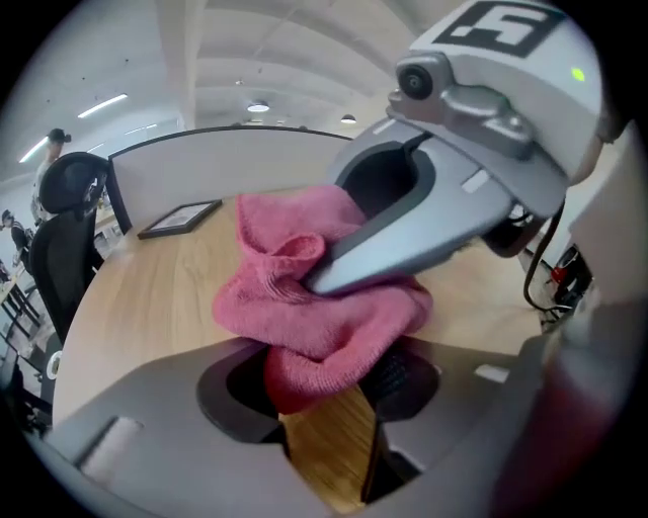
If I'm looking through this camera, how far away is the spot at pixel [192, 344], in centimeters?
9.8 cm.
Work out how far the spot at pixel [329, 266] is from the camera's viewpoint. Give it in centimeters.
9.1 cm.
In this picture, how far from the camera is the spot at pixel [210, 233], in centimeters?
25.7 cm.
